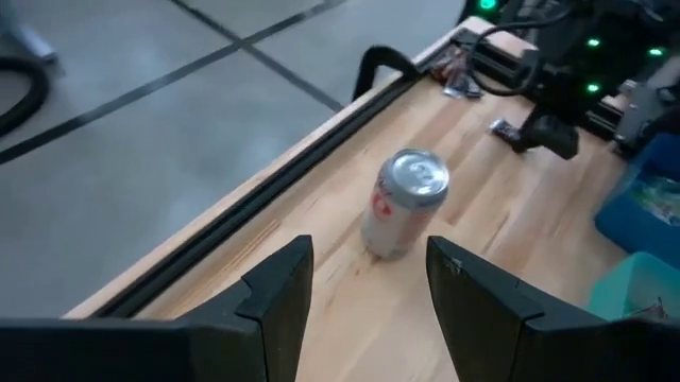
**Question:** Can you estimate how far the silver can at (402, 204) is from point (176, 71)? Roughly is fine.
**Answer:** ~189 centimeters

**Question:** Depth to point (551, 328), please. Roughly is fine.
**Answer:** ~6 centimeters

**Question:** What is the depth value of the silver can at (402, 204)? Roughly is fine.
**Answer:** ~30 centimeters

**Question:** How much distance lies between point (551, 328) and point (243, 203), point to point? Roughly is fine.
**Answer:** ~37 centimeters

